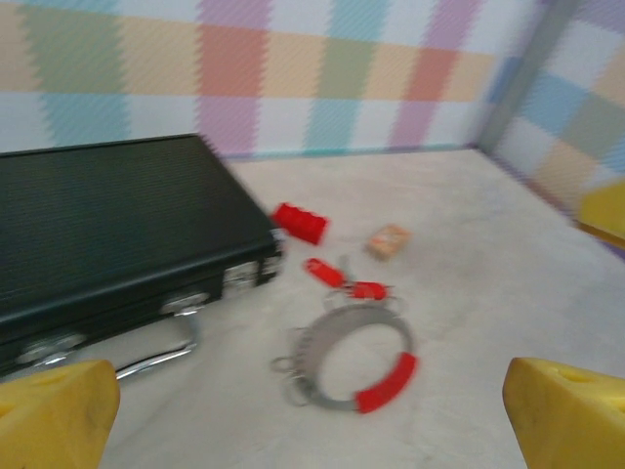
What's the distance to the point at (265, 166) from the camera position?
About 55.6 centimeters.
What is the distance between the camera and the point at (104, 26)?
About 41.3 centimeters.
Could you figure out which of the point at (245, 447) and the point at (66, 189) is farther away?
The point at (66, 189).
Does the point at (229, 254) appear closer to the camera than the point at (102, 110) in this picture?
Yes.
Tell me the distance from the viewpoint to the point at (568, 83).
About 67.7 centimeters.
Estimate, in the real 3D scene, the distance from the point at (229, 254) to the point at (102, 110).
About 29.0 centimeters.
